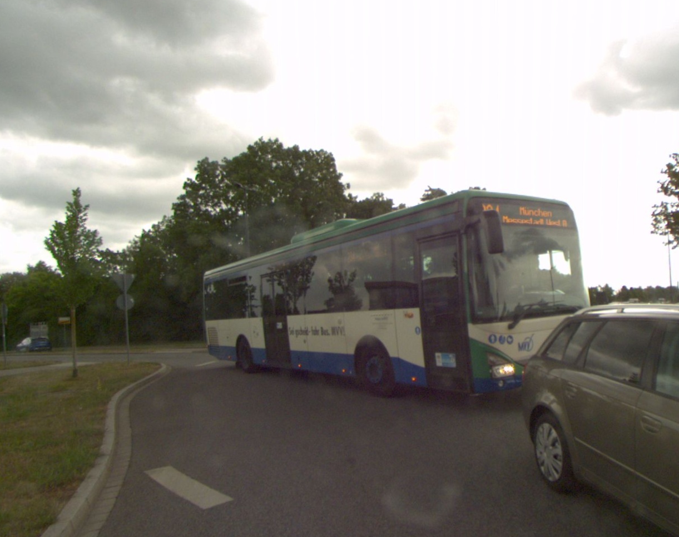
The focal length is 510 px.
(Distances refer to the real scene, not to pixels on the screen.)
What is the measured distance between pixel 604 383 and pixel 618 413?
0.81 meters

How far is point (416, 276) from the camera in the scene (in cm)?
706

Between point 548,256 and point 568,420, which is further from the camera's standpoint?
point 548,256

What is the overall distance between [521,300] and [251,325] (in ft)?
23.0

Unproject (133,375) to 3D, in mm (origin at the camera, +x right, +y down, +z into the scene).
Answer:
(-6022, 3274, 15860)

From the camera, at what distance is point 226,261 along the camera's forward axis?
1524 inches

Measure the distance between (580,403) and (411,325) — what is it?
406 centimetres

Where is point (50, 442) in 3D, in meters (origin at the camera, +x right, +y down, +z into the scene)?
(-3.78, 2.35, 7.13)

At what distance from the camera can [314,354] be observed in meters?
10.0

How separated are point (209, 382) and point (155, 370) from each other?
460 cm

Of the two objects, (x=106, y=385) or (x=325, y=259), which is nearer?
(x=325, y=259)

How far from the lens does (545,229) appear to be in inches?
289

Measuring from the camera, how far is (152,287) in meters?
50.4

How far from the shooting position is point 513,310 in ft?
22.6

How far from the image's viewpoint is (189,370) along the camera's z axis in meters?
17.0

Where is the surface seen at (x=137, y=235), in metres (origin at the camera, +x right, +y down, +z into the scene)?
(-22.88, -3.54, 63.24)

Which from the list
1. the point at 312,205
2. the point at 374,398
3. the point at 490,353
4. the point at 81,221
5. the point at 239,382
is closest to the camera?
the point at 490,353

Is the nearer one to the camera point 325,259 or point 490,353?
point 490,353

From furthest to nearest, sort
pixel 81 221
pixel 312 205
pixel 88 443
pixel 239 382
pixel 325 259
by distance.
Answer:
pixel 312 205
pixel 81 221
pixel 239 382
pixel 325 259
pixel 88 443

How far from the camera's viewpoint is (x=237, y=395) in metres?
10.7

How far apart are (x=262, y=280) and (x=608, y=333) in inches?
372

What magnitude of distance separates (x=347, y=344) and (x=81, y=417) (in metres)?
4.53

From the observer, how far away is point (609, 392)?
11.4 ft
